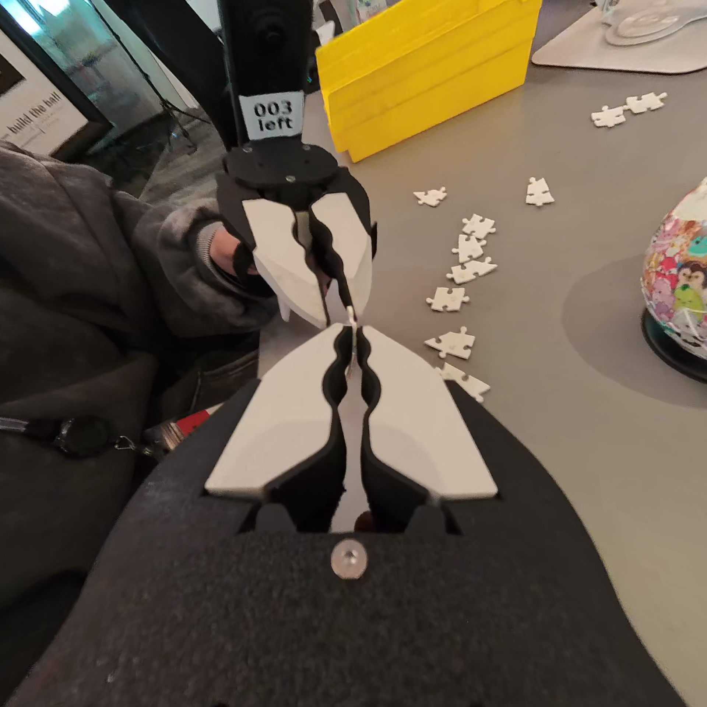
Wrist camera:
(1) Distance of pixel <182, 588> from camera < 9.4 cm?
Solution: Yes
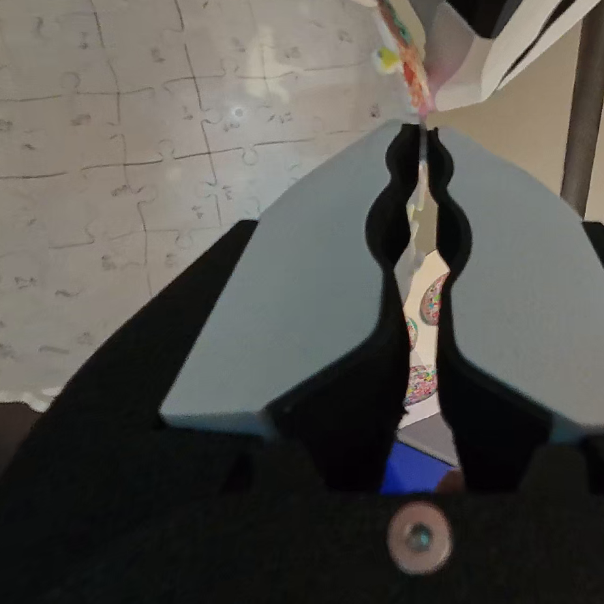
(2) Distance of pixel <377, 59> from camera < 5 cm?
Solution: No
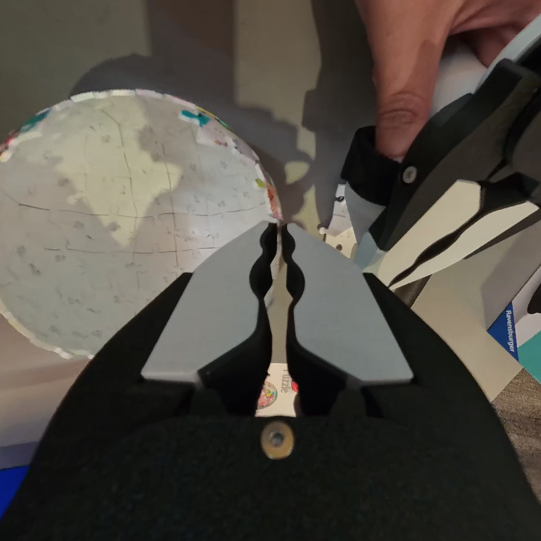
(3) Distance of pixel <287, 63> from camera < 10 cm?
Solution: No
